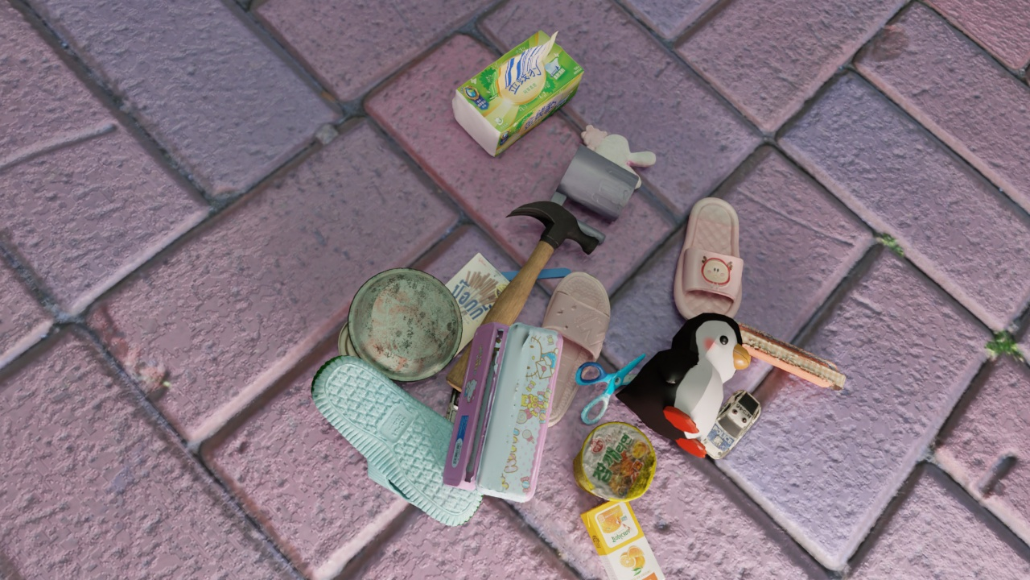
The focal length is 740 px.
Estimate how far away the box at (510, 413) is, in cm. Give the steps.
Edges: (521, 323), (486, 494)
Real size across the line of sight ≈ 21.7 cm
Size in pixels = √((521 - 486)² + (494 - 323)²) = 175 px
Depth = focal length · real size / size in pixels = 740 · 21.7 / 175 = 91.8 cm
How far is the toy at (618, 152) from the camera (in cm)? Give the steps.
Edges: (584, 128), (653, 164)
Real size across the line of sight ≈ 12.5 cm
Size in pixels = √((653 - 584)² + (164 - 128)²) = 78 px
Depth = focal length · real size / size in pixels = 740 · 12.5 / 78 = 118.6 cm
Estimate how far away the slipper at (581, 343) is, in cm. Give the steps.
Edges: (594, 277), (548, 425)
Real size across the line of sight ≈ 22.0 cm
Size in pixels = √((594 - 548)² + (425 - 277)²) = 155 px
Depth = focal length · real size / size in pixels = 740 · 22.0 / 155 = 105.0 cm
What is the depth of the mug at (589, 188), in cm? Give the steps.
Edges: (624, 167), (585, 234)
Real size across the line of sight ≈ 11.8 cm
Size in pixels = √((624 - 585)² + (234 - 167)²) = 78 px
Depth = focal length · real size / size in pixels = 740 · 11.8 / 78 = 111.9 cm
